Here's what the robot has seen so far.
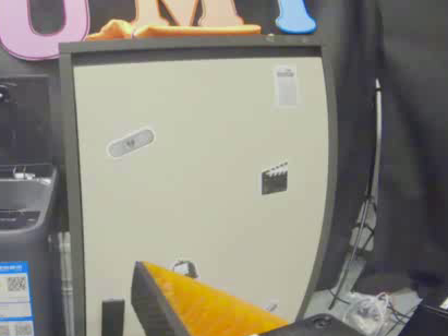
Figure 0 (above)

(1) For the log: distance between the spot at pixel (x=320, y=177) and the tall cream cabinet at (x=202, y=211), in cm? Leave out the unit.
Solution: 18.5
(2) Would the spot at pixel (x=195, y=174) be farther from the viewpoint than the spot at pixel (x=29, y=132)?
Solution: no
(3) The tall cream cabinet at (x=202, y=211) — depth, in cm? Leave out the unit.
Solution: 44.5
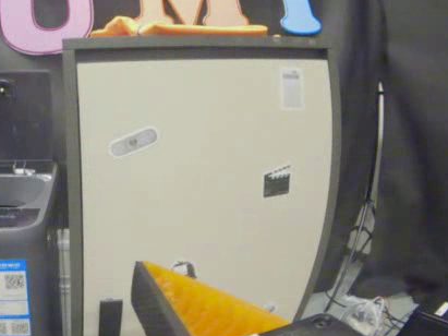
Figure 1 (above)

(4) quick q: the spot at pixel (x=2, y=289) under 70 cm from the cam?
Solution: yes
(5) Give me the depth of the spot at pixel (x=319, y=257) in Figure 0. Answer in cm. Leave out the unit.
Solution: 54.2
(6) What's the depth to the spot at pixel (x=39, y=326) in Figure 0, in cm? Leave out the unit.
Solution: 41.1
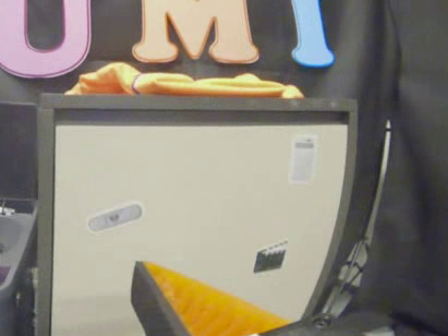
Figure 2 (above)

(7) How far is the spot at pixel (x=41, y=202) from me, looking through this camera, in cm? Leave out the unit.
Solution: 31.0
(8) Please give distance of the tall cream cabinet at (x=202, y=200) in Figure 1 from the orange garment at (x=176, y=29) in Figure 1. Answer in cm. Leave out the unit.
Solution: 23.1
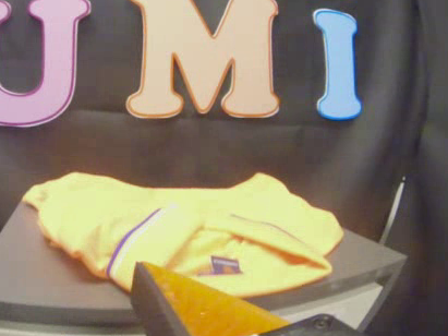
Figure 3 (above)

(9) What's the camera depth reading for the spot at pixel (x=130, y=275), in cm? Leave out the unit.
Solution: 21.5
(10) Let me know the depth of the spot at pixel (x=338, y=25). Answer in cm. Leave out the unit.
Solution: 78.4
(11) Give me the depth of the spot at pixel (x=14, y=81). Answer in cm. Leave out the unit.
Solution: 57.7
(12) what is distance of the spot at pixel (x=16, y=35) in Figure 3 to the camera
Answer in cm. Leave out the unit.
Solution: 54.8
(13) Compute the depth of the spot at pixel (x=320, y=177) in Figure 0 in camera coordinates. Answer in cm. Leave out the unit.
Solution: 50.7
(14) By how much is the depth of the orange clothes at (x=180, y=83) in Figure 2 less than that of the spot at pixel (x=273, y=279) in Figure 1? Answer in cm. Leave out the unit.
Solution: 18.0
